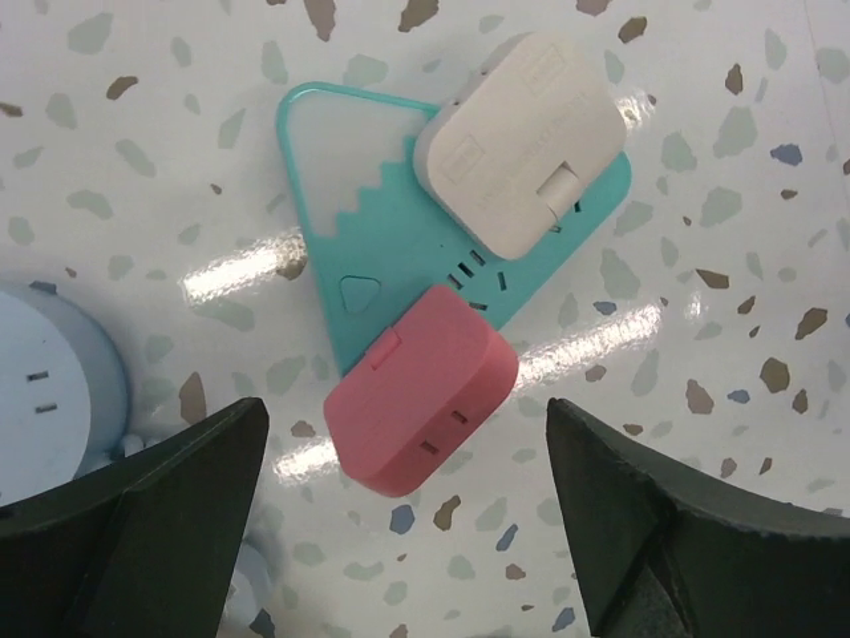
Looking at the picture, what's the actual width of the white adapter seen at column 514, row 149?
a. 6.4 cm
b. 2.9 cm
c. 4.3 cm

a. 6.4 cm

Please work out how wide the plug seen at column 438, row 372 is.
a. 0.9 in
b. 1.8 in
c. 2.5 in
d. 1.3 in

c. 2.5 in

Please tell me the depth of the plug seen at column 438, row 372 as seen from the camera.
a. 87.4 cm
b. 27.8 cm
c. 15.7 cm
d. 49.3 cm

c. 15.7 cm

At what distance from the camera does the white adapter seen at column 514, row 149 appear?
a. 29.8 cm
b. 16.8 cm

b. 16.8 cm

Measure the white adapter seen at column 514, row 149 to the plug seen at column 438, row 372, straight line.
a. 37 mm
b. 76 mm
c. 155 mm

b. 76 mm

